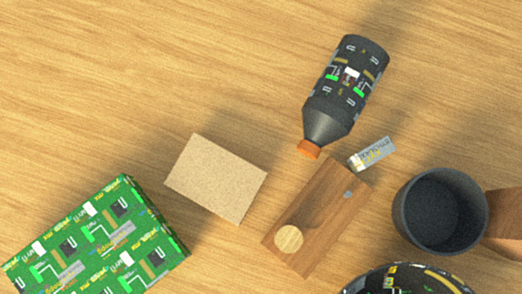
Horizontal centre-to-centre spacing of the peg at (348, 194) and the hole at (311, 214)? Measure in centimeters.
5 cm
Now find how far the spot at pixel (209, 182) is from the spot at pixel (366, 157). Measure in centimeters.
20 cm
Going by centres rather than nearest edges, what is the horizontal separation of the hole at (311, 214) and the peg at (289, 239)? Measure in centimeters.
4 cm
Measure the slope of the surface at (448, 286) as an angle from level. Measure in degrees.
71 degrees
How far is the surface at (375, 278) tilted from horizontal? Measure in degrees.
58 degrees
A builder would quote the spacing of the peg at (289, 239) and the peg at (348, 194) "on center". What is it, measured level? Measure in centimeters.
10 cm
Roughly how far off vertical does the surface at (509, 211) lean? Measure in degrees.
0 degrees
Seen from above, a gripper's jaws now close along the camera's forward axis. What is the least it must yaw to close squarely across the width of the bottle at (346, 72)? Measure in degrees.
60 degrees
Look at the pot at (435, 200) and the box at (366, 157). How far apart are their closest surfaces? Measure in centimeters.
4 cm
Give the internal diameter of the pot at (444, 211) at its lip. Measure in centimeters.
10 cm
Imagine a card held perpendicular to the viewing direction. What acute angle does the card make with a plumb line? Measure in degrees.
82 degrees
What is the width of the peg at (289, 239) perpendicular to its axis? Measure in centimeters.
3 cm
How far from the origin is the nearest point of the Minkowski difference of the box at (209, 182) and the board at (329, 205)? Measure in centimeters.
3 cm
